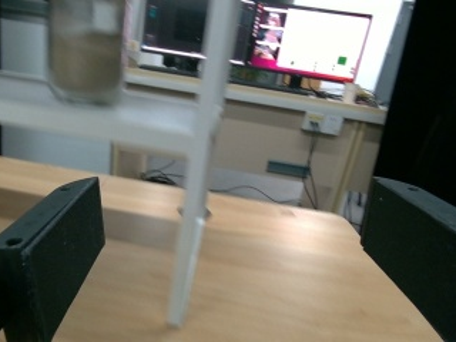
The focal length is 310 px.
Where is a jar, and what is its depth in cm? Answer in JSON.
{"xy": [86, 61], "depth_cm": 22.0}
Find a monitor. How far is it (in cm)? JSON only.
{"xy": [308, 39], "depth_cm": 162.5}
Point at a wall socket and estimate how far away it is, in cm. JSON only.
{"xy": [325, 123], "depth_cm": 138.0}
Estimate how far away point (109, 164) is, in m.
1.599
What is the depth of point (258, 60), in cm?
169.5
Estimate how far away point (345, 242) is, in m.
0.375
